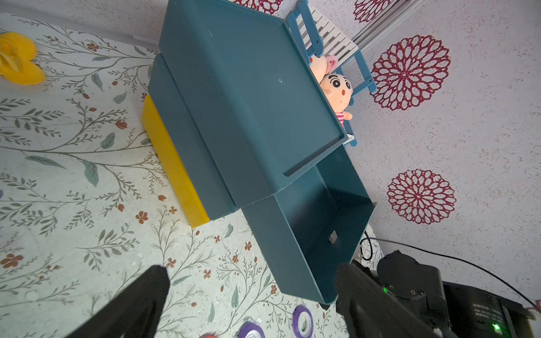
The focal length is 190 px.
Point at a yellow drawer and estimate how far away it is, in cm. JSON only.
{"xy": [172, 164], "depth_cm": 28.8}
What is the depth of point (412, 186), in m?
0.637
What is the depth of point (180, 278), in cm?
28.9
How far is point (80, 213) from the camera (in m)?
0.248
